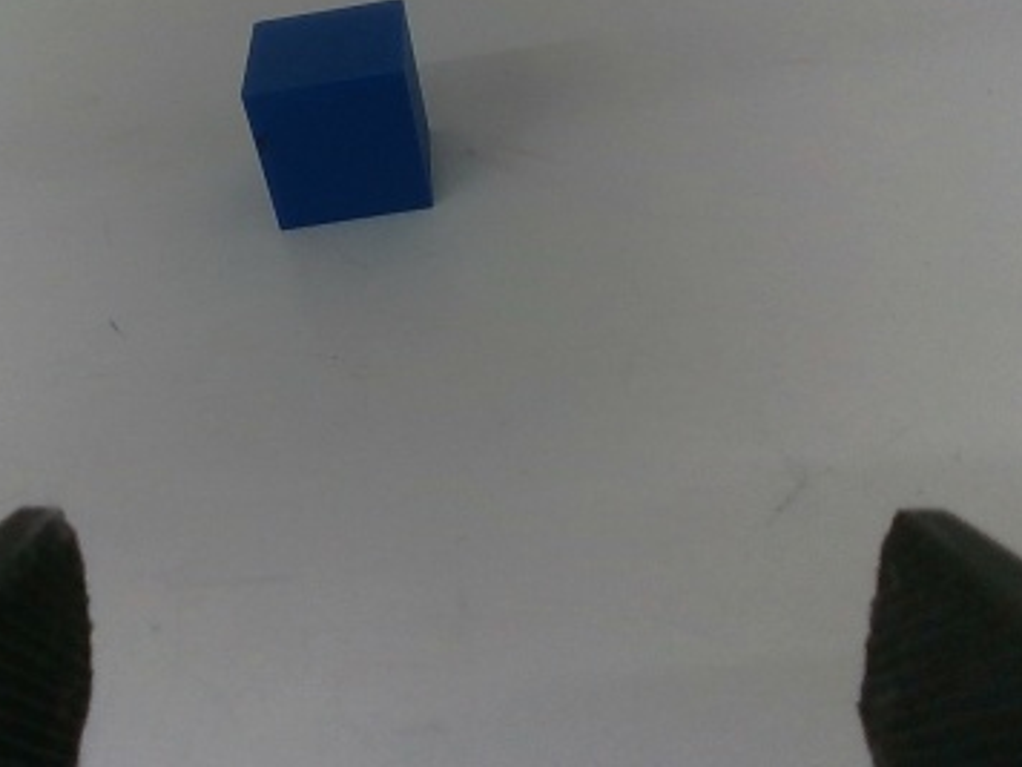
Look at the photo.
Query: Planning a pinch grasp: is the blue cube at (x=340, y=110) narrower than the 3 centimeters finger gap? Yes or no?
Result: No
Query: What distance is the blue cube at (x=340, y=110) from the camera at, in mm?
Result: Around 398 millimeters
